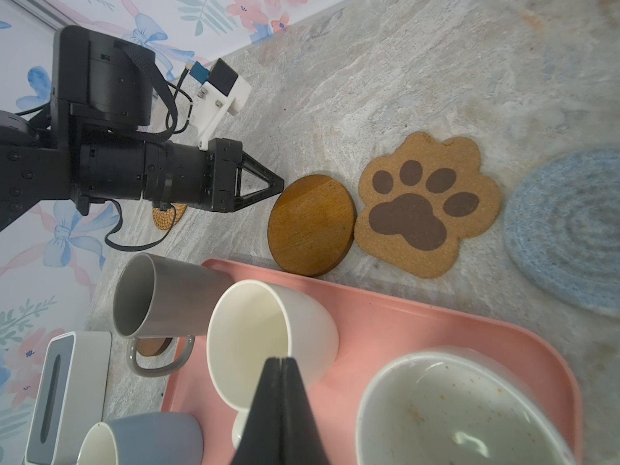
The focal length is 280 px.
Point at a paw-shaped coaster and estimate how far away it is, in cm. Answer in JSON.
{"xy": [428, 196], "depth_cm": 25.0}
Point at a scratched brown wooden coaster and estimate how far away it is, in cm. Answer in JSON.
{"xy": [311, 224], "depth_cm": 31.1}
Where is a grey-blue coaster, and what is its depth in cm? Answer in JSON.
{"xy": [605, 215], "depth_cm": 18.2}
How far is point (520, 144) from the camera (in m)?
0.225
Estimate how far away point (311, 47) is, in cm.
40.7
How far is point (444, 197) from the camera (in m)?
0.242
